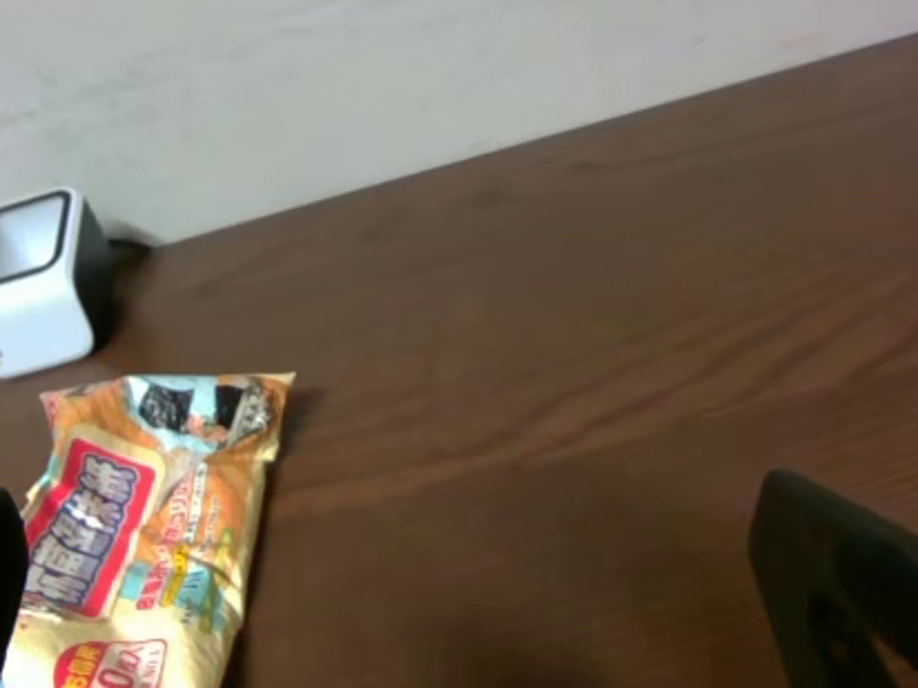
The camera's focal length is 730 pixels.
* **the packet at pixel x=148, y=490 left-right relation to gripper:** Left
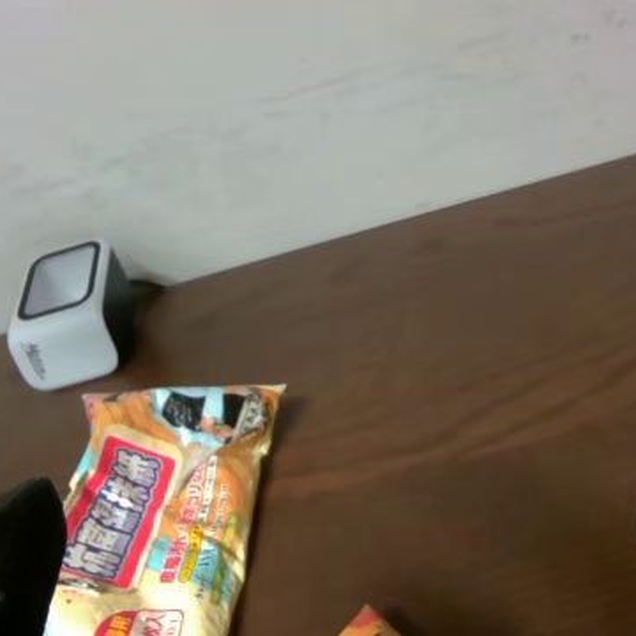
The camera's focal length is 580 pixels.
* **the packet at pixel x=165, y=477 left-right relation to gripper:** Left
